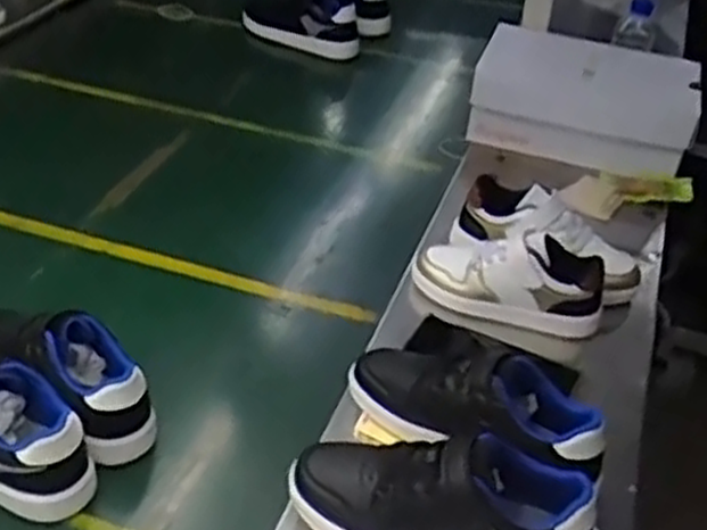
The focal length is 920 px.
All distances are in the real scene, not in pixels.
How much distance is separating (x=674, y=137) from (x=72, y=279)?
87.8 cm

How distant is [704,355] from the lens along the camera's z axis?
195.4 cm

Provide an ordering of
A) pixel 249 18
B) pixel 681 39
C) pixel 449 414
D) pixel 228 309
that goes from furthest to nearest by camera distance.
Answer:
pixel 681 39 → pixel 249 18 → pixel 228 309 → pixel 449 414

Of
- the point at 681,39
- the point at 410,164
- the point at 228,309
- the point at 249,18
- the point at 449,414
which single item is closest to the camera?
the point at 449,414

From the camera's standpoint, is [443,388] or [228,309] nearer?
[443,388]

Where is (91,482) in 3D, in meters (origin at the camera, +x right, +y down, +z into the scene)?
(-0.223, 0.186, 0.774)

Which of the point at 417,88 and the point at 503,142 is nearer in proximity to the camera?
the point at 503,142

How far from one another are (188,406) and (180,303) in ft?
0.688

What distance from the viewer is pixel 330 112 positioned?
1669 millimetres

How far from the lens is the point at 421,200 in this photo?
1167mm

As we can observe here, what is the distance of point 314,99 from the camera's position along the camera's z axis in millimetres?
1661

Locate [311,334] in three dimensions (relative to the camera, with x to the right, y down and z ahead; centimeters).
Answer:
(-6.4, 10.7, 139.7)

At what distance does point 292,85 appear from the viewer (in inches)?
65.61

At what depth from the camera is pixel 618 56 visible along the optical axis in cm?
121.2

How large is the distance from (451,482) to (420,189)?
1.976 feet

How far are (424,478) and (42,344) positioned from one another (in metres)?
0.351

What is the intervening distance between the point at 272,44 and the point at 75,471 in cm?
102.4

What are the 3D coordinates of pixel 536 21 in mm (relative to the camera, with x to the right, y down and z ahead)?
(284, -378, 1431)

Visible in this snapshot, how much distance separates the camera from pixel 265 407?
4.985ft

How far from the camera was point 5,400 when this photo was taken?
2.434ft

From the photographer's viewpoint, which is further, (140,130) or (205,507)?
(140,130)

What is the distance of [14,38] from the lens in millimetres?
1396

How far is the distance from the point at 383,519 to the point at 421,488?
38mm
